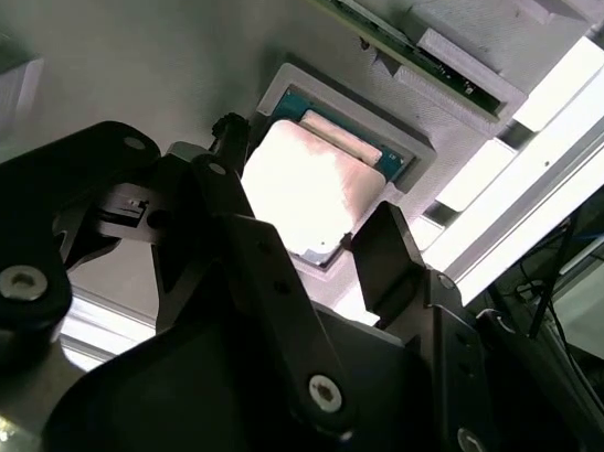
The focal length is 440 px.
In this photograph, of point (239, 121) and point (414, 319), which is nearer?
point (414, 319)

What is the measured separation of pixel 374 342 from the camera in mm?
93

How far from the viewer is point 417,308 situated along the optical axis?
0.115 metres

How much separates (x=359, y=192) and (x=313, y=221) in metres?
0.019

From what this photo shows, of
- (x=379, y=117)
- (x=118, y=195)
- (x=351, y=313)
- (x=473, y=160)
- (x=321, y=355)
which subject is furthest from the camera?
(x=351, y=313)

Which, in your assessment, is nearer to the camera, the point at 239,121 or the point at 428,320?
the point at 428,320

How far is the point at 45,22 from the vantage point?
0.422ft

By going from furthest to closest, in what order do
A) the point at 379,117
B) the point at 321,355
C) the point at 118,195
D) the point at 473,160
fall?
the point at 473,160 > the point at 379,117 > the point at 118,195 > the point at 321,355

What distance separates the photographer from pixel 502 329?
0.372 ft

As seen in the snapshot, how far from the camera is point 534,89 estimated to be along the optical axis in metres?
0.149

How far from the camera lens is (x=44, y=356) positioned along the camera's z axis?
63mm

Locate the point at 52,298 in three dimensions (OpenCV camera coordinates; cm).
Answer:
(-3.6, 1.1, 6.2)

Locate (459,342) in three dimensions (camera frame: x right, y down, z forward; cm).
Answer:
(3.4, 2.5, 9.8)

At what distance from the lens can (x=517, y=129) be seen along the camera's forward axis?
0.519ft

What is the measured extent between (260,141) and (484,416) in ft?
0.312

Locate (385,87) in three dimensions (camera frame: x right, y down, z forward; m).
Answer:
(0.027, -0.045, 0.142)

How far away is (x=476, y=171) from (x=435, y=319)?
8.5 centimetres

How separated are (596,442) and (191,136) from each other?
136mm

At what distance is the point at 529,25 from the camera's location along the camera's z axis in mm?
131

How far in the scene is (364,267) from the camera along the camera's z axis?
0.483 feet

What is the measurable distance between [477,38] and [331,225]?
2.95 inches

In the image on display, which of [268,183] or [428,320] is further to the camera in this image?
[268,183]

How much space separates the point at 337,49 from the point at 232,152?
48 millimetres
